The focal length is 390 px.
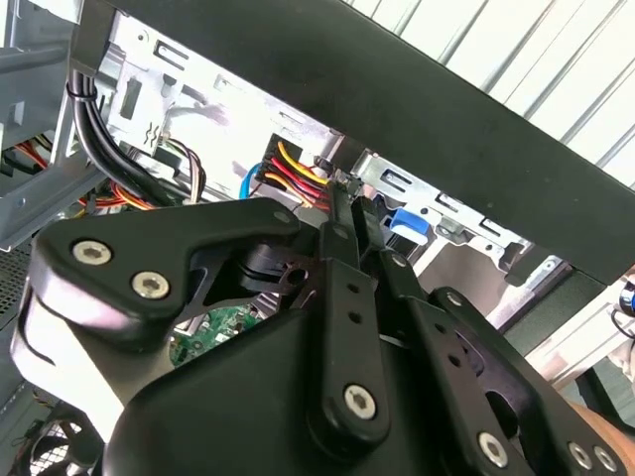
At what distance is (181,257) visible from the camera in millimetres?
81

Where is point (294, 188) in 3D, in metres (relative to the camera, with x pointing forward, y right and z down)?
(0.174, -0.010, -0.021)

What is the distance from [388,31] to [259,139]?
205 millimetres

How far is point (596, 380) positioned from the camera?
0.783 metres

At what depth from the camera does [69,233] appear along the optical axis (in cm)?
7.3

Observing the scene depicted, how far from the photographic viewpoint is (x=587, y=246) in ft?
0.509

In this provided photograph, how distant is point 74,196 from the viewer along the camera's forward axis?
0.820 feet

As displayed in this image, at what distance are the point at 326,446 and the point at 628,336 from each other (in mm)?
463

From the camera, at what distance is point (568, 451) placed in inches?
3.02

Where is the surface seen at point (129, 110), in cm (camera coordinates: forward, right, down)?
(25.0, -12.0, -8.0)

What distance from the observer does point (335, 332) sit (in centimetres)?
7.6

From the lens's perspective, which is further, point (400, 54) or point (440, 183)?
point (440, 183)

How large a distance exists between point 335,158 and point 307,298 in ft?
0.219

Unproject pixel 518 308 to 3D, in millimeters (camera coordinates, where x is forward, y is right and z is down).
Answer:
(179, 93, 34)

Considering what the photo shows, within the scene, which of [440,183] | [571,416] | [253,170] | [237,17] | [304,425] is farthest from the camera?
[253,170]

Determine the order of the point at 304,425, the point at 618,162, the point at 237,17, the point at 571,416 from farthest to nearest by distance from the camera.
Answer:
the point at 618,162
the point at 237,17
the point at 571,416
the point at 304,425

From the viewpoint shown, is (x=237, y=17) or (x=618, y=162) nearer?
(x=237, y=17)

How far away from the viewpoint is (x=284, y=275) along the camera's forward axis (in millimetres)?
115

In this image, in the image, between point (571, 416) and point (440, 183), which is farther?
point (440, 183)

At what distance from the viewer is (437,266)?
0.295m

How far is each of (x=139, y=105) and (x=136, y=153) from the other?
0.234ft

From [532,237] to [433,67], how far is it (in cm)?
7.8

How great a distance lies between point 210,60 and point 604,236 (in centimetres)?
16.1
